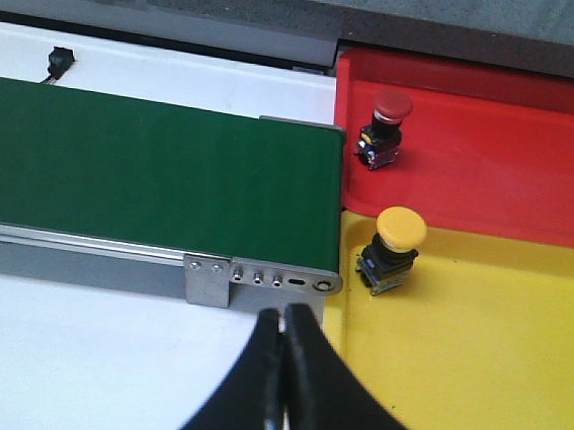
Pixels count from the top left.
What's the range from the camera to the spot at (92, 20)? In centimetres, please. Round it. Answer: 59
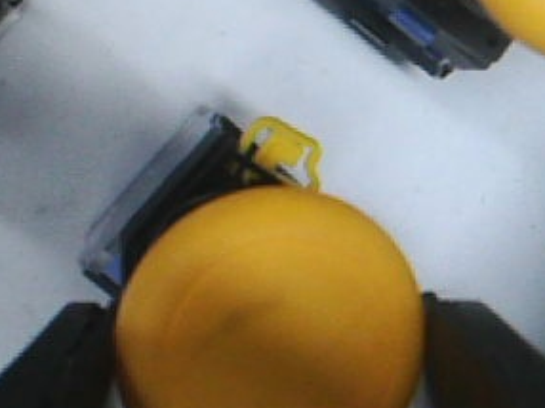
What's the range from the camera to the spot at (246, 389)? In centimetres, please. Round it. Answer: 11
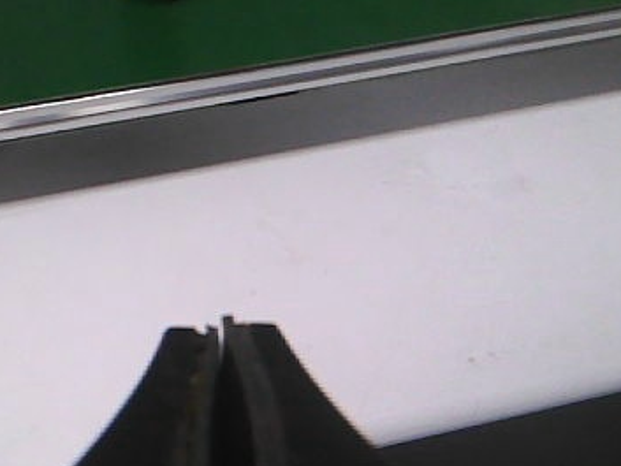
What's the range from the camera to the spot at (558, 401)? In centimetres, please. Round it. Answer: 40
